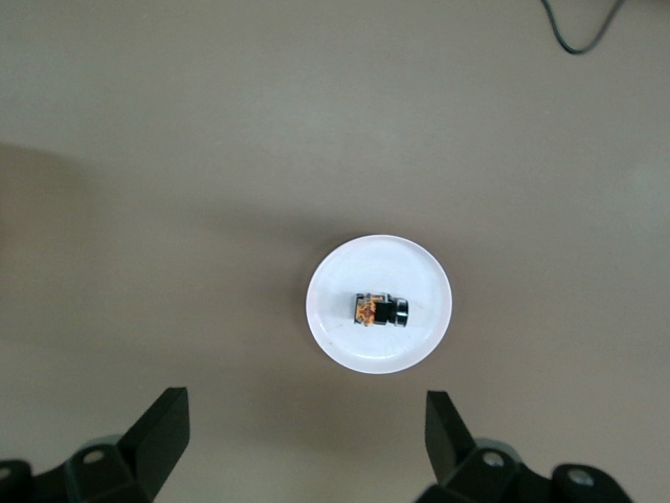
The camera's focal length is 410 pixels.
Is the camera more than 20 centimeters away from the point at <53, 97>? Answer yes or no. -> Yes.
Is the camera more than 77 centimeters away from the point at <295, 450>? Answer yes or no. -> No.
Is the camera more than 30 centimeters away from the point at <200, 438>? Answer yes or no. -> Yes.
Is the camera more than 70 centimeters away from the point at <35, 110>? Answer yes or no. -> No.
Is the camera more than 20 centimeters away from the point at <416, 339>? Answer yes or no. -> Yes.
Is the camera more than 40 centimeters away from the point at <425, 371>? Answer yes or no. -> Yes.
